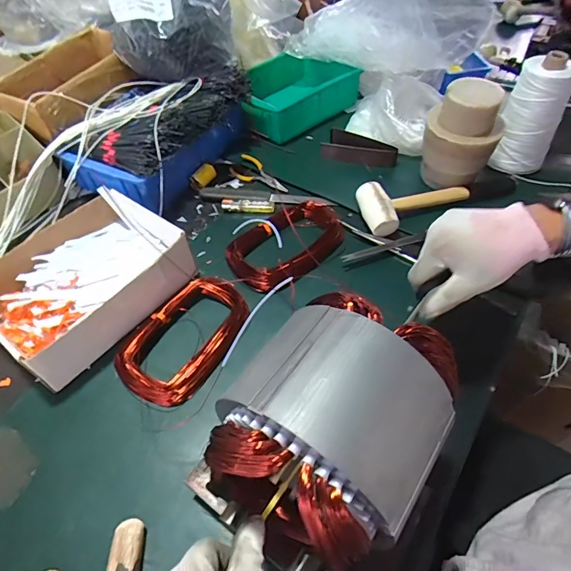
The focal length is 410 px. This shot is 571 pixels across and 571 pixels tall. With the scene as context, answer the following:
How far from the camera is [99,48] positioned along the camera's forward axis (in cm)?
89.0

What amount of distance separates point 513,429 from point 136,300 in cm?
57.2

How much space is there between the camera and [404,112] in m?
0.79

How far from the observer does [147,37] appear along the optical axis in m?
0.68

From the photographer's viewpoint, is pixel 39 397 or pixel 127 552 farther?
pixel 39 397

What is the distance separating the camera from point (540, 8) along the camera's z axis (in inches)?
46.66

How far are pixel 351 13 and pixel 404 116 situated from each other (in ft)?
0.73

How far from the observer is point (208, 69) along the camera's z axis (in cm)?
75.5

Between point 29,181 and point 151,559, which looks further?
point 29,181

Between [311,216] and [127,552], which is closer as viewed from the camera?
[127,552]

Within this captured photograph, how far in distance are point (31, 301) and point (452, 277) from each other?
0.50 m

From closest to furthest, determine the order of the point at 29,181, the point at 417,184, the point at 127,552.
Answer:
the point at 127,552 < the point at 29,181 < the point at 417,184

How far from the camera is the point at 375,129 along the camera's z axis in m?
0.78

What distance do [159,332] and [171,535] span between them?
23.9 centimetres

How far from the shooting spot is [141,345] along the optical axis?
53.0cm

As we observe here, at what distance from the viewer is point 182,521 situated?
0.41 m

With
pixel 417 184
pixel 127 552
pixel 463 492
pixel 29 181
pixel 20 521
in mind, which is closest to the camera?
pixel 127 552

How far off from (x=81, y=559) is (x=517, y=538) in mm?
402

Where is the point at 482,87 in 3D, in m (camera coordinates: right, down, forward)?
(0.288, -0.290, 0.604)

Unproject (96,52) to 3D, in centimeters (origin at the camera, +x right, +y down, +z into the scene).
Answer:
(-40.7, -50.2, 89.2)

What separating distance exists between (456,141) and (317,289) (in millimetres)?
306

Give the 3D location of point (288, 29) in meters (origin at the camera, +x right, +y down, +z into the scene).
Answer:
(0.007, -0.593, 0.957)

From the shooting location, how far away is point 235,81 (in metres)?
0.73
